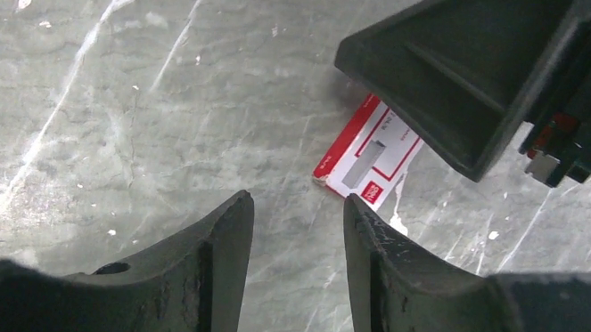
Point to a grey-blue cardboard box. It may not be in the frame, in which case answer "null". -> null
How far do I shift left or right to line up with the box near <373, 154>? Tell me briefly. It may not be in the frame, in which case answer "null". -> About 37 mm to the right.
